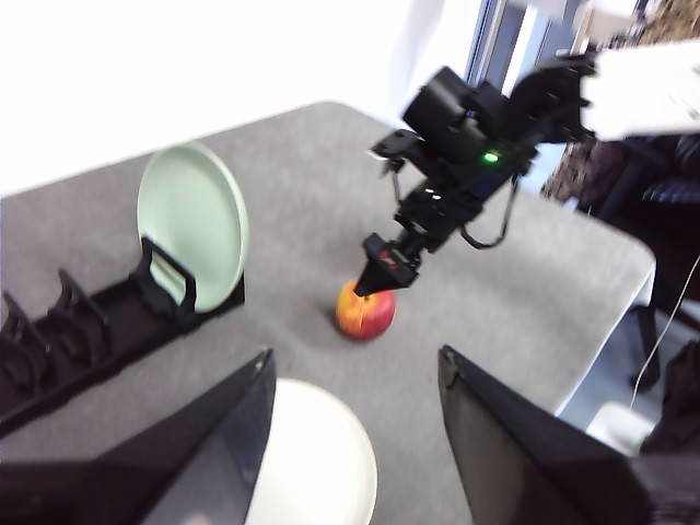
In the direction the fingers point, how far is the apple ahead of the jaws?
Options: 61cm | 91cm | 27cm | 41cm
41cm
